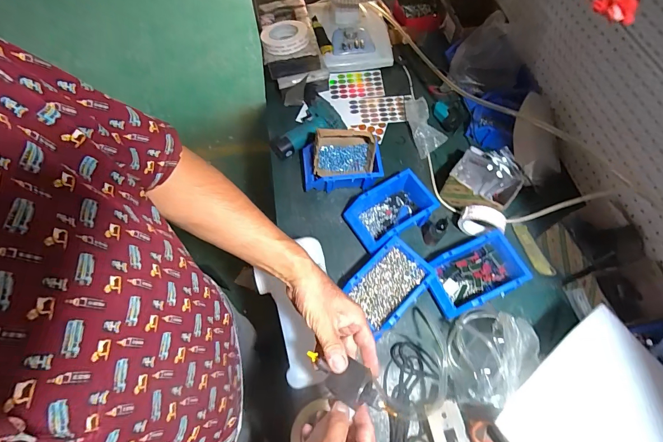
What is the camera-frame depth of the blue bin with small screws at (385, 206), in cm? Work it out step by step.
Edges: (352, 232), (427, 188)
True span across the line of sight ≈ 19.9 cm
Apparent span = √((427 − 352)² + (232 − 188)²) = 87 px
Focal length ≈ 340 px
Depth = focal length × true span / apparent span = 340 × 19.9 / 87 = 77.8 cm
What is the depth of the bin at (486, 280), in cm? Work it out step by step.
Edges: (430, 293), (517, 252)
True span across the line of sight ≈ 20.0 cm
Apparent span = √((517 − 430)² + (293 − 252)²) = 96 px
Depth = focal length × true span / apparent span = 340 × 20.0 / 96 = 70.8 cm
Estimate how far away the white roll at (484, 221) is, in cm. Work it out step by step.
Edges: (457, 224), (506, 219)
True span across the line of sight ≈ 11.1 cm
Apparent span = √((506 − 457)² + (224 − 219)²) = 49 px
Depth = focal length × true span / apparent span = 340 × 11.1 / 49 = 77.0 cm
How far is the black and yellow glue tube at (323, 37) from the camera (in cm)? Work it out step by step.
Edges: (314, 16), (327, 53)
True span across the line of sight ≈ 12.2 cm
Apparent span = √((327 − 314)² + (53 − 16)²) = 39 px
Depth = focal length × true span / apparent span = 340 × 12.2 / 39 = 106.4 cm
